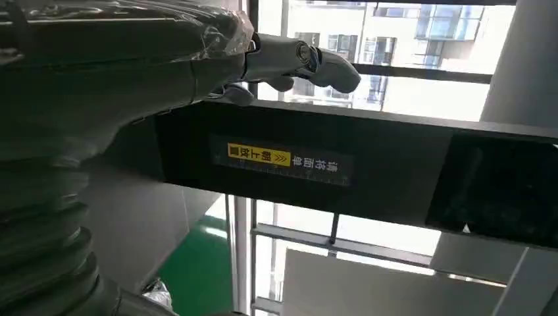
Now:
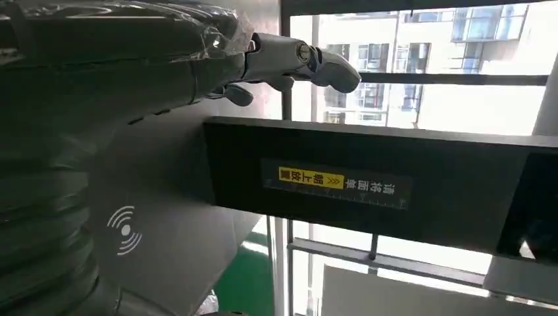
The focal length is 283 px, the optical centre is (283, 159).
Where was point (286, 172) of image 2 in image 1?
[235, 149]
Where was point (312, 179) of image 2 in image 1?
[260, 156]
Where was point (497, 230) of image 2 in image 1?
[426, 206]
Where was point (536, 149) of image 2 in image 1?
[458, 131]
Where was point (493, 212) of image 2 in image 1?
[423, 189]
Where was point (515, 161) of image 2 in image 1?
[442, 141]
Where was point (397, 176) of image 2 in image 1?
[340, 154]
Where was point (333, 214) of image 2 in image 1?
[280, 191]
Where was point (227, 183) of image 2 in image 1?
[177, 158]
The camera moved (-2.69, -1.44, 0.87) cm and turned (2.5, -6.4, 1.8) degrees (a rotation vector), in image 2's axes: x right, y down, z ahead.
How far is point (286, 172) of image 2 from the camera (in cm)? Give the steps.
Same point in image 1: (235, 149)
Lens distortion: small
With the camera's turn undone = (235, 149) rotated by (-2.5, 6.4, -1.8) degrees = (267, 162)
Shift in x = 267 − 286 = -19 px
Pixels from centre = 267 − 283 = -16 px
Depth = (focal length × move right − pixels from centre × move ahead) ÷ shift = (283 × (-2.69) − (-16) × 0.87) ÷ (-19) = (-761.27 − (-13.92)) ÷ (-19) = -747.35 ÷ (-19) = 39.3 cm
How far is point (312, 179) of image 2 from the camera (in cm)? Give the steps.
Same point in image 1: (260, 156)
Lens distortion: small
With the camera's turn undone = (260, 156) rotated by (-2.5, 6.4, -1.8) degrees = (292, 169)
Shift in x = 292 − 312 = -20 px
Pixels from centre = 292 − 283 = 9 px
Depth = (focal length × move right − pixels from centre × move ahead) ÷ shift = (283 × (-2.69) − 9 × 0.87) ÷ (-20) = (-761.27 − 7.83) ÷ (-20) = -769.1 ÷ (-20) = 38.5 cm
